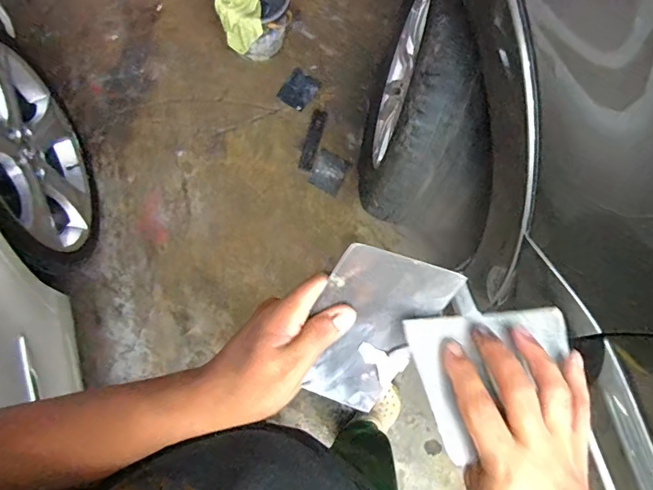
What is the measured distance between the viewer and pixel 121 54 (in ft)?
5.435

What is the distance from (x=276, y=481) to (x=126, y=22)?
179.2cm

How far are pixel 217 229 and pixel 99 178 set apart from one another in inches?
16.75

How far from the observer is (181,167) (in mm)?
1535

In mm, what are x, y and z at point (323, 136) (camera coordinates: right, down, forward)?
(-9, -388, 1607)

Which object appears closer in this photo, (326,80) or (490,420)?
(490,420)

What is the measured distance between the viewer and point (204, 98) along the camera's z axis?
1.612 metres

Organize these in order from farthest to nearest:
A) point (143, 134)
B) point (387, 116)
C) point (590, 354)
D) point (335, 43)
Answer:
1. point (335, 43)
2. point (143, 134)
3. point (387, 116)
4. point (590, 354)

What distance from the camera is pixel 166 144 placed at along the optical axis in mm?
1549

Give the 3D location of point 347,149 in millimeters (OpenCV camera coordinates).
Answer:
(75, -337, 1587)

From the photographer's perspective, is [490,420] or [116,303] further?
[116,303]

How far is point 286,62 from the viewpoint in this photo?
5.349 feet

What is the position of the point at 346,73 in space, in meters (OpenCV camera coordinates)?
(0.073, -0.621, 1.626)

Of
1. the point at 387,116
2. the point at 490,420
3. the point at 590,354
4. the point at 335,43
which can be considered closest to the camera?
the point at 490,420

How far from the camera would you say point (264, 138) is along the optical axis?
161.0 cm

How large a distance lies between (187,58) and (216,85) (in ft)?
0.472

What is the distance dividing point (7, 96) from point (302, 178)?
34.29 inches

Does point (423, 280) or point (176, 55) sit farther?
point (176, 55)

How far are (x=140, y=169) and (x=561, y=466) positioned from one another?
5.002ft

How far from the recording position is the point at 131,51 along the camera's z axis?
1677 mm

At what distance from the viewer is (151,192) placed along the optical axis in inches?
59.90

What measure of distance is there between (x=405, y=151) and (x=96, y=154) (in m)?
1.104

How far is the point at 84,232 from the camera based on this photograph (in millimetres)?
1362
